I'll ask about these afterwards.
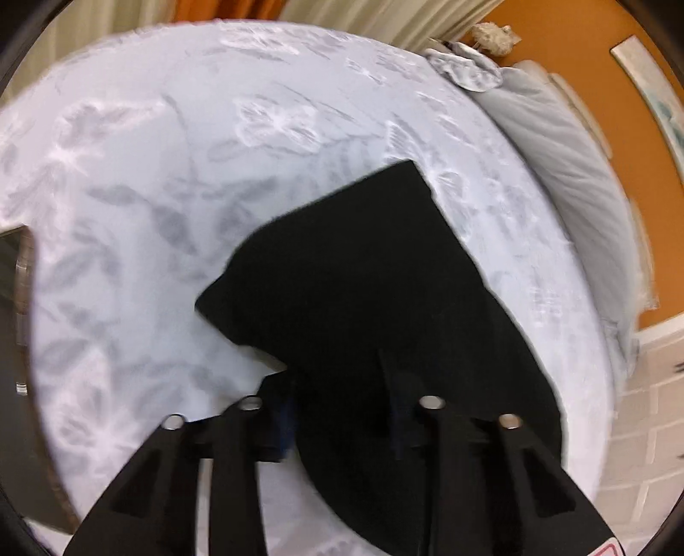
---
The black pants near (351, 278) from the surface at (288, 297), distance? 3.5 cm
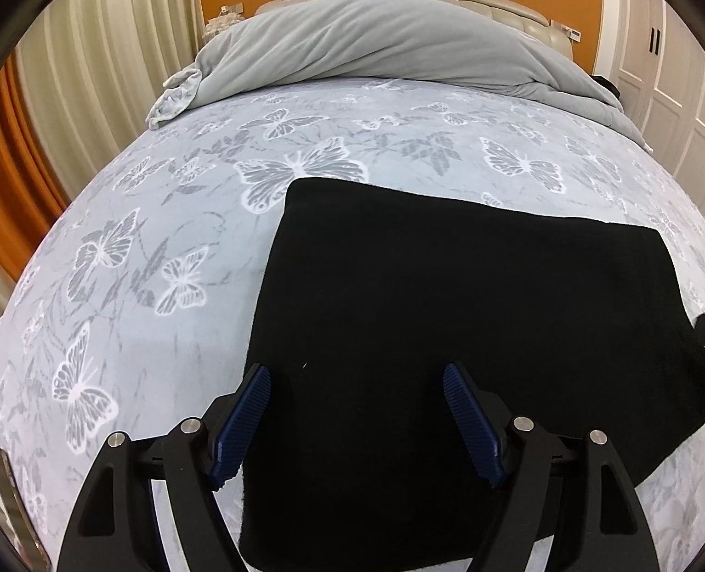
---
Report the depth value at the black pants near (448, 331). 14.2 cm
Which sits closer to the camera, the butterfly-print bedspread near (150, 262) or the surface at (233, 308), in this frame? the surface at (233, 308)
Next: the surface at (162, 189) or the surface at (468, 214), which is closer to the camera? the surface at (468, 214)
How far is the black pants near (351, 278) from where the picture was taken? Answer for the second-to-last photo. 13.7 cm
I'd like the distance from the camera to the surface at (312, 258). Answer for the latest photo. 17.2 cm
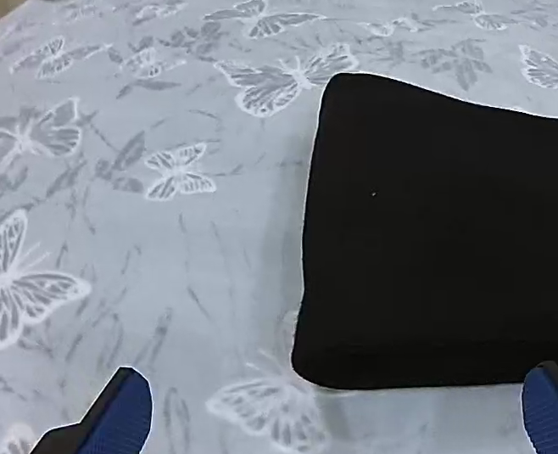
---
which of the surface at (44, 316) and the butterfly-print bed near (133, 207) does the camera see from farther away the butterfly-print bed near (133, 207)
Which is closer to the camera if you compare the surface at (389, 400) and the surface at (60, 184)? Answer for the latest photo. the surface at (389, 400)
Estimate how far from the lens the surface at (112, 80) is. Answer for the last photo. 51.2 cm
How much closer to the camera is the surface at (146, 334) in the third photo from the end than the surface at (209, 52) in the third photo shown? 45.5 cm
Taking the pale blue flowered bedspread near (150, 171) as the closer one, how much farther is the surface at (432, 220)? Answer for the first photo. 6.8 cm
